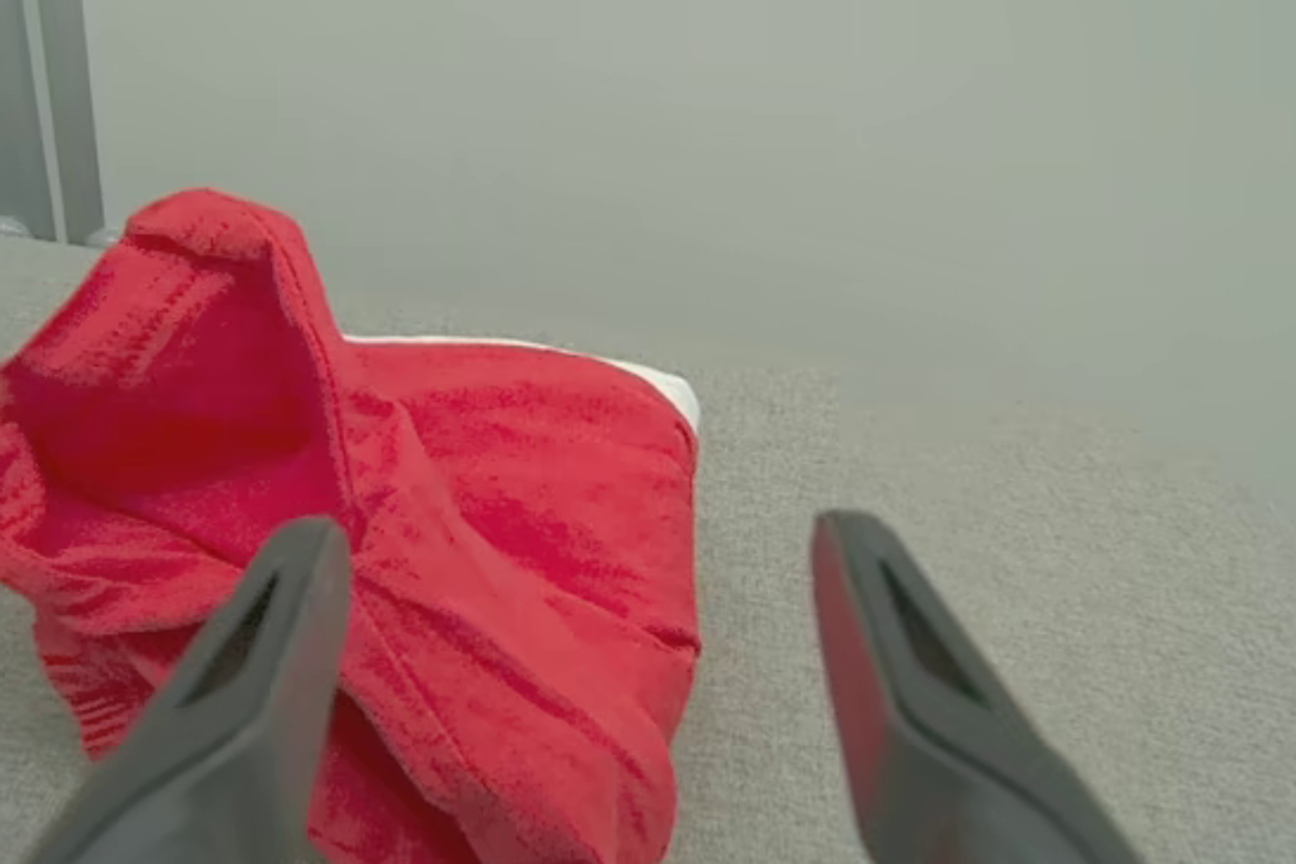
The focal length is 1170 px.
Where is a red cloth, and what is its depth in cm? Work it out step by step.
Pixel: (193, 410)
Edge pixels: (5, 362), (669, 738)
Span in pixels = √((669 − 5)² + (738 − 362)²) = 763 px
Real span ≈ 14.8 cm
Depth = focal length × real span / span in pixels = 1170 × 14.8 / 763 = 22.7 cm
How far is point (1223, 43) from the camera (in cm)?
65.3
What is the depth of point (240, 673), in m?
0.087
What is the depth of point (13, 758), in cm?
25.0
